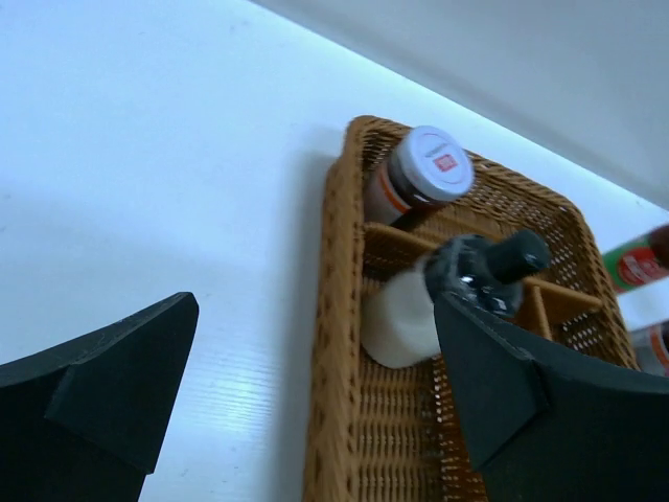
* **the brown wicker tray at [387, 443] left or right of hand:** right
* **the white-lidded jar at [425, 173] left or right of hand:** right
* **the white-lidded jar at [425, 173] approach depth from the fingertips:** 14.6 cm
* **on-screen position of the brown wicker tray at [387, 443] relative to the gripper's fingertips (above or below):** below
